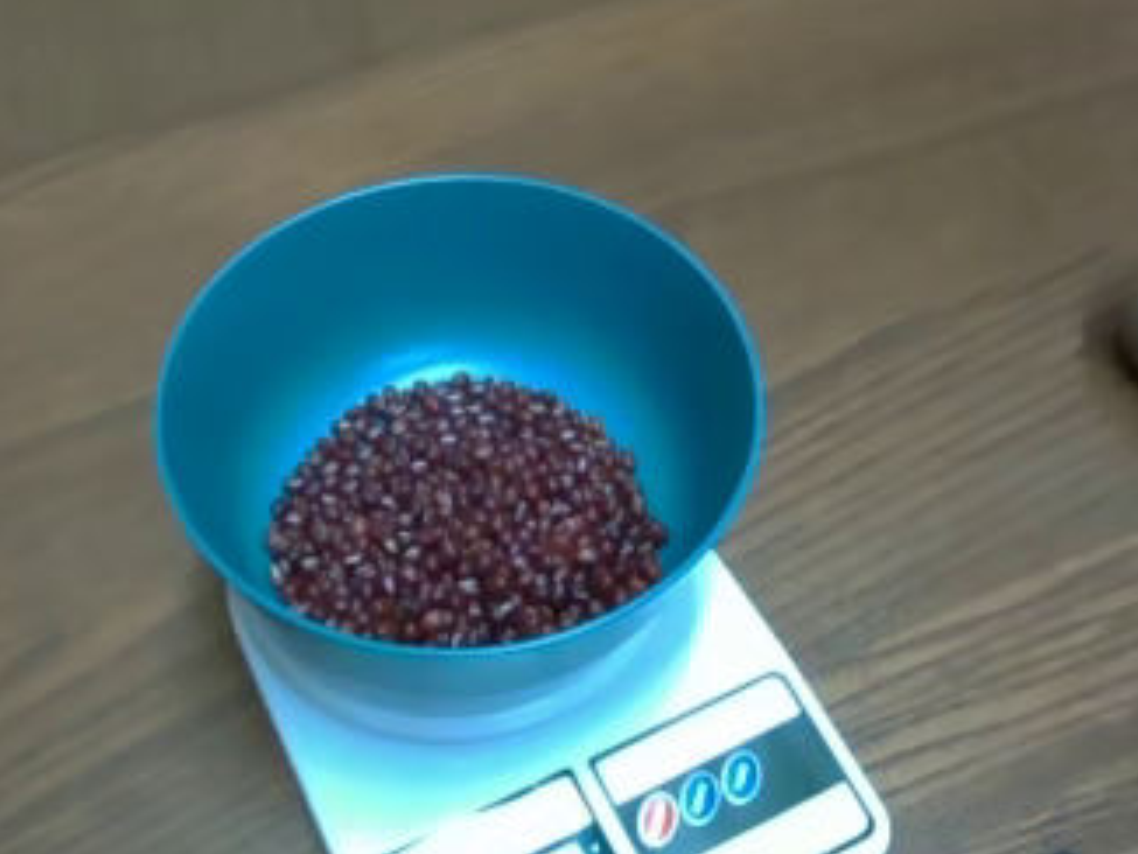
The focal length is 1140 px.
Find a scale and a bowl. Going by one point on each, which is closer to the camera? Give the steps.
Scale: pixel (579, 827), depth ≈ 32.9 cm
Bowl: pixel (446, 274), depth ≈ 37.7 cm
Compare the depths: 32.9 < 37.7
Closer to the camera: scale
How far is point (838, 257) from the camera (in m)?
0.480
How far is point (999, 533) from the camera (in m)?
0.403
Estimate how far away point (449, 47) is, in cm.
56.8
